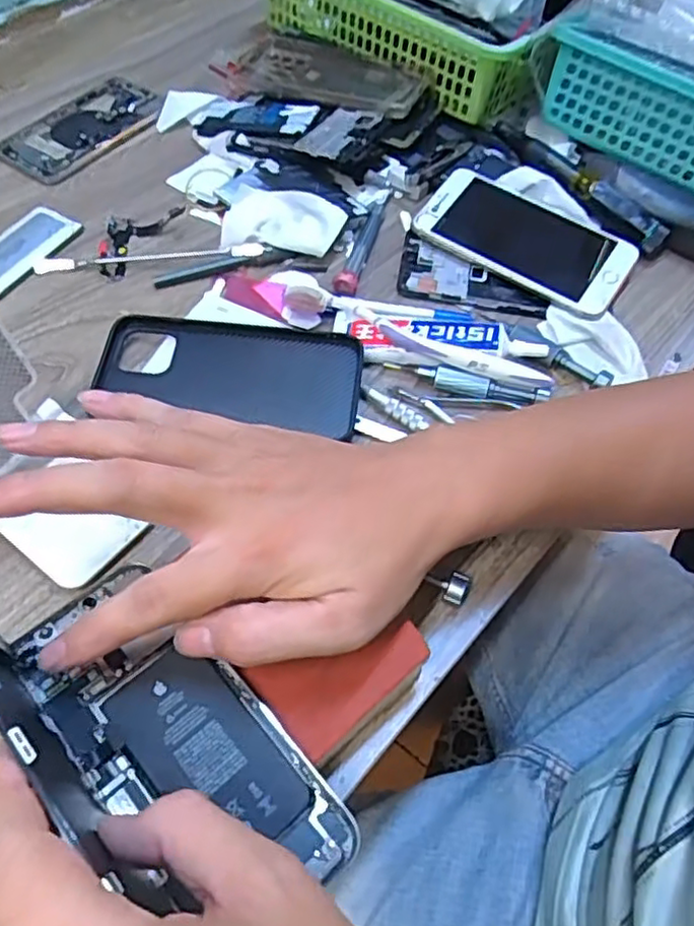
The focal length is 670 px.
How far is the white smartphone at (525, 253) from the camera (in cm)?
50.4
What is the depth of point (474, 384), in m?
0.429
